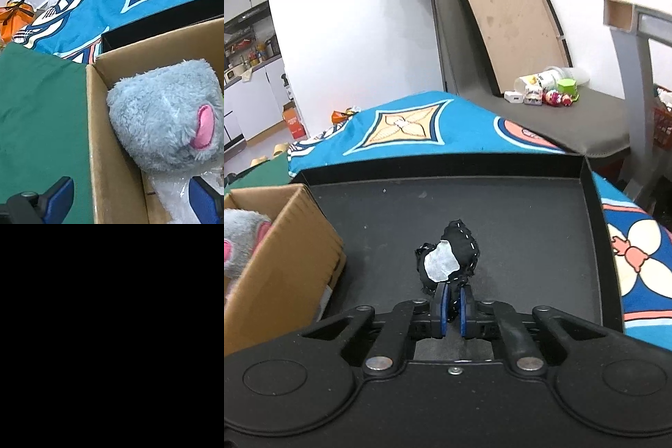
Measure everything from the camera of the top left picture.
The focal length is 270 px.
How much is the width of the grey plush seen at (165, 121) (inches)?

2.8 inches

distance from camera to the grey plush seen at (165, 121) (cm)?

14.6 centimeters

